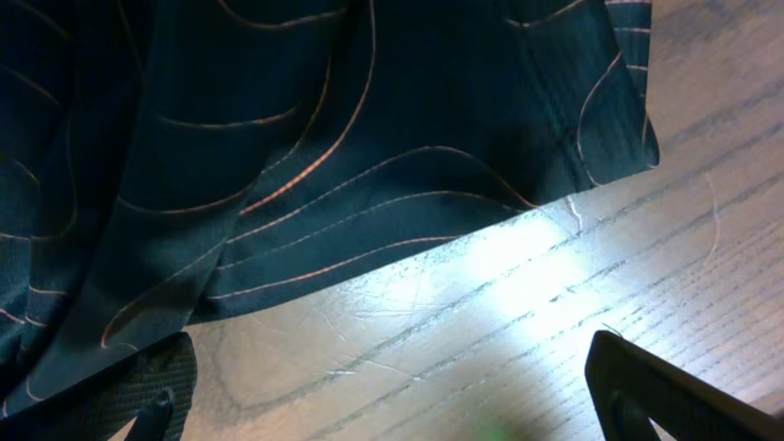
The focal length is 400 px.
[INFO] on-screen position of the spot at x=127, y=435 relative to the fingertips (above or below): below
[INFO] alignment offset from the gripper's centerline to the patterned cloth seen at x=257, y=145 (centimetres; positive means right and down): (-2.6, -5.1)
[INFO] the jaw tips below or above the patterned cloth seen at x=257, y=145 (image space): below
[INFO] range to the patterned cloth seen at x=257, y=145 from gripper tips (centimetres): 5.8
